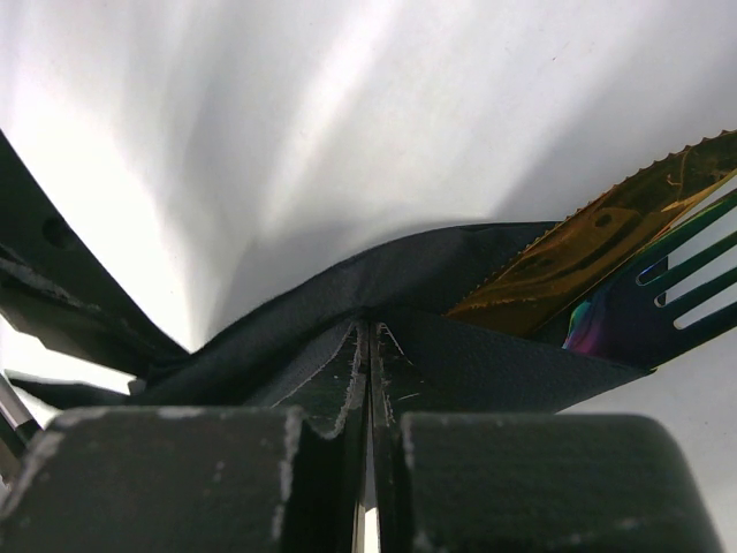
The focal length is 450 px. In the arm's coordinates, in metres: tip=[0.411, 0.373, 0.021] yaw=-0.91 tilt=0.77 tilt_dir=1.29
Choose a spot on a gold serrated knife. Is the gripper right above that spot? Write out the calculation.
Gold serrated knife: at (587, 248)
Going straight down, the gripper lands at: (383, 321)
Gap right in the picture ~ 0.063 m
Gap up in the picture ~ 0.034 m
Picture right, in the arm's axes = (cos(yaw), sin(yaw)) = (cos(-0.91), sin(-0.91)) = (0.614, -0.790)
Picture up, in the arm's axes = (-sin(yaw), cos(yaw)) = (0.790, 0.614)
Move = gap right * picture right + gap up * picture up = 0.063 * (0.614, -0.790) + 0.034 * (0.790, 0.614) = (0.066, -0.029) m
Goal = tip + move = (0.411, 0.373) + (0.066, -0.029) = (0.477, 0.344) m
Distance to move = sqrt(0.066**2 + (-0.029)**2) = 0.072 m
Lined up (within 0.02 m)? 0.072 >= 0.02, so no
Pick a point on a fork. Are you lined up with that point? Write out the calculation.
Fork: at (662, 288)
Going straight down, the gripper lands at: (383, 321)
Gap right in the picture ~ 0.080 m
Gap up in the picture ~ 0.025 m
Picture right, in the arm's axes = (cos(yaw), sin(yaw)) = (cos(-0.91), sin(-0.91)) = (0.614, -0.790)
Picture up, in the arm's axes = (-sin(yaw), cos(yaw)) = (0.790, 0.614)
Move = gap right * picture right + gap up * picture up = 0.080 * (0.614, -0.790) + 0.025 * (0.790, 0.614) = (0.069, -0.048) m
Goal = tip + move = (0.411, 0.373) + (0.069, -0.048) = (0.480, 0.325) m
Distance to move = sqrt(0.069**2 + (-0.048)**2) = 0.084 m
Lined up (within 0.02 m)? 0.084 >= 0.02, so no
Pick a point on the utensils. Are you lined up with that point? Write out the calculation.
Utensils: at (622, 265)
Going straight down, the gripper lands at: (383, 321)
Gap right in the picture ~ 0.070 m
Gap up in the picture ~ 0.030 m
Picture right, in the arm's axes = (cos(yaw), sin(yaw)) = (cos(-0.91), sin(-0.91)) = (0.614, -0.790)
Picture up, in the arm's axes = (-sin(yaw), cos(yaw)) = (0.790, 0.614)
Move = gap right * picture right + gap up * picture up = 0.070 * (0.614, -0.790) + 0.030 * (0.790, 0.614) = (0.067, -0.037) m
Goal = tip + move = (0.411, 0.373) + (0.067, -0.037) = (0.478, 0.336) m
Distance to move = sqrt(0.067**2 + (-0.037)**2) = 0.077 m
Lined up (within 0.02 m)? 0.077 >= 0.02, so no
